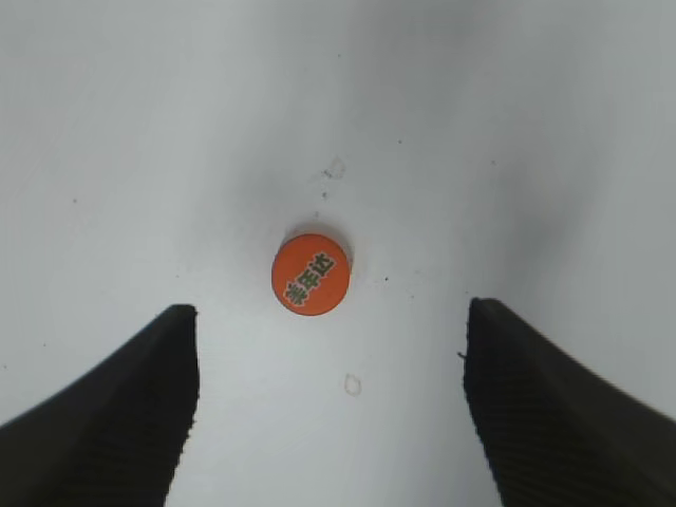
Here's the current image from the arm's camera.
What is the separation between the fingertips and the cap at (310, 273)? Tell me briefly.
Around 59 millimeters to the cap at (310, 273).

